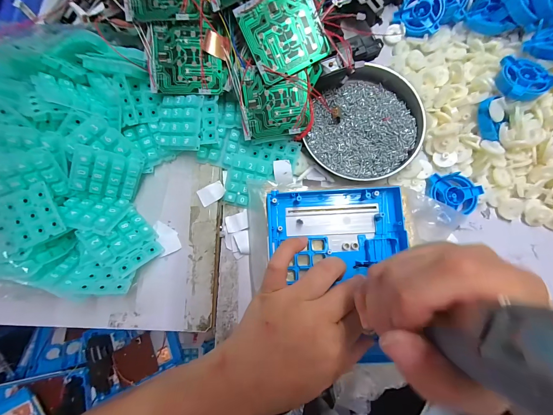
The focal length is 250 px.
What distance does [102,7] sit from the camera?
0.269m

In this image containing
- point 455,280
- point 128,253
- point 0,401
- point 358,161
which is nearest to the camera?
point 455,280

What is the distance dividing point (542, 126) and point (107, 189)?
1.526 feet

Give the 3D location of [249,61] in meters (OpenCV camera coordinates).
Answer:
(-0.028, -0.149, 0.255)

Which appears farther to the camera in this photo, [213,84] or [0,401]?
[0,401]

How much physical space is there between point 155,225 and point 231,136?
132 mm

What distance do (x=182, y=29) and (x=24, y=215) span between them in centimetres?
23.5

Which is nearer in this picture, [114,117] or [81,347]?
[114,117]

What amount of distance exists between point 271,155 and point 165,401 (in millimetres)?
241

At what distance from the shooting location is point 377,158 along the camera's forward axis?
287mm

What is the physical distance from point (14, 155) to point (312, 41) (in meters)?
0.303

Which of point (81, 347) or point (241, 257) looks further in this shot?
point (81, 347)

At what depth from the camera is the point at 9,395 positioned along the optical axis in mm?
441

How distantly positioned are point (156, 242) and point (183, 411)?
158 mm

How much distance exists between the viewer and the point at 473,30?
0.303 metres

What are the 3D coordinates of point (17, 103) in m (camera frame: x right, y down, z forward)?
(-0.245, -0.098, 0.237)

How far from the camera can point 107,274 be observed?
249 mm

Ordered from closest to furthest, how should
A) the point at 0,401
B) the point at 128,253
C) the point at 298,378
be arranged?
1. the point at 298,378
2. the point at 128,253
3. the point at 0,401

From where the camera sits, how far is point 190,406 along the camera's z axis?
0.179m

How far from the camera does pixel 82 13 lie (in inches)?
10.42

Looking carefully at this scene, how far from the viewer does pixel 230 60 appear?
0.854 ft

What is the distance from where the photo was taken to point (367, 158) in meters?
0.291

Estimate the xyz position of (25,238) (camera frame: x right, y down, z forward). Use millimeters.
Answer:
(-234, 29, 233)
